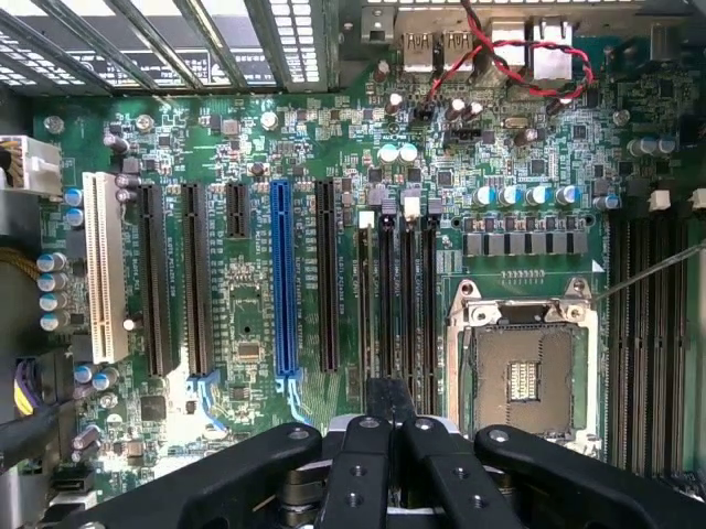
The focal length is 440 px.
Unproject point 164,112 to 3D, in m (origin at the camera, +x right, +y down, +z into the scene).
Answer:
(-0.089, -0.074, 0.204)

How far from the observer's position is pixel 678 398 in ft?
0.715

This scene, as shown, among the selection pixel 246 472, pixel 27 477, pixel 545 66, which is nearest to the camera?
pixel 246 472

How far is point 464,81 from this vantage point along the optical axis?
0.670 ft

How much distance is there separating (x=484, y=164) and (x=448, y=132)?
0.081ft

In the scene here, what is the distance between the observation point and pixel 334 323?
0.207 meters

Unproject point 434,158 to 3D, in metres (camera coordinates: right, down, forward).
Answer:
(0.040, -0.054, 0.209)

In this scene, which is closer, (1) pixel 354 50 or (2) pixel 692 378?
(1) pixel 354 50

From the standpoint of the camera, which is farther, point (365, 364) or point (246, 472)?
point (365, 364)

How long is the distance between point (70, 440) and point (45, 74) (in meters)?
0.165

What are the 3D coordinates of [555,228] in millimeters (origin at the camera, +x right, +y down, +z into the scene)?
(100, -20, 212)

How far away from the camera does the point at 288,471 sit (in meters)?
0.097

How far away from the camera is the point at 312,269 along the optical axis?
210 millimetres

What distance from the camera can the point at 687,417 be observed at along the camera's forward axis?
21.9 centimetres

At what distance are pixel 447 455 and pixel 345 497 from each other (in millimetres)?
28

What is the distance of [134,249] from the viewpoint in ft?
0.679

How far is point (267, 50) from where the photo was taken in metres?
0.160

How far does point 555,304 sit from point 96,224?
0.219 meters

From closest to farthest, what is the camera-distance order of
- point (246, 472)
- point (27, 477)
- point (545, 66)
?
point (246, 472) < point (545, 66) < point (27, 477)

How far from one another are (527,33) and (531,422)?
0.181m

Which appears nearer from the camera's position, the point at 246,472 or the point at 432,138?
the point at 246,472

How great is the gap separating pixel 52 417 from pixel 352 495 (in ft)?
0.465

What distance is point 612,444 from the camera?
0.219 m
